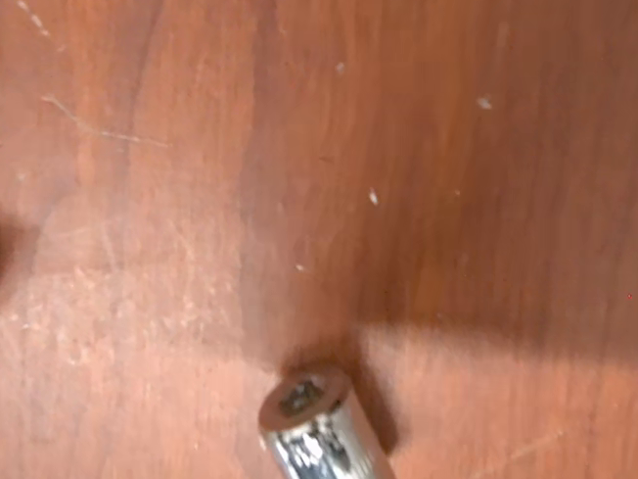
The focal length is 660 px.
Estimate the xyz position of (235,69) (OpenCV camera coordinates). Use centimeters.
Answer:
(-1.2, -2.5, 10.4)

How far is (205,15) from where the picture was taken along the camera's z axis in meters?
0.102

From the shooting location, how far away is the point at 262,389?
0.126 metres

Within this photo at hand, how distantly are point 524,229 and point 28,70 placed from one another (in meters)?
0.084

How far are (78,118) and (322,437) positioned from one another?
0.205ft

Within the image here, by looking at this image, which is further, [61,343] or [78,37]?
[61,343]

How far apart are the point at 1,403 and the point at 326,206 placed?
7.2 centimetres

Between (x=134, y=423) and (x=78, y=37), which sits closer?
(x=78, y=37)

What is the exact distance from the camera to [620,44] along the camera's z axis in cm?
9.7

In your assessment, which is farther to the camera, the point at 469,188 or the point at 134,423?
the point at 134,423

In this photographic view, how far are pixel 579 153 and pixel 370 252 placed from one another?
3.8cm

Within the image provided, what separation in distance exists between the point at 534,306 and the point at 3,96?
9.4cm

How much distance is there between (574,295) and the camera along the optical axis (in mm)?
113

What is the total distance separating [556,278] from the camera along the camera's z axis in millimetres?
112

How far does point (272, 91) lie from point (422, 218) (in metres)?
0.032

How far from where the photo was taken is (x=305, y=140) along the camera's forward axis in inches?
4.24

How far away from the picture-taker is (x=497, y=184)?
107 millimetres

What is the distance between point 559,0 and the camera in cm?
9.6

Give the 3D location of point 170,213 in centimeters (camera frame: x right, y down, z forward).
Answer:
(-2.4, -0.4, 11.5)

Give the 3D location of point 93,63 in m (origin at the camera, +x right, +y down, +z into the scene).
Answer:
(-0.034, -0.026, 0.107)

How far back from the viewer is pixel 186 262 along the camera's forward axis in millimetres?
118
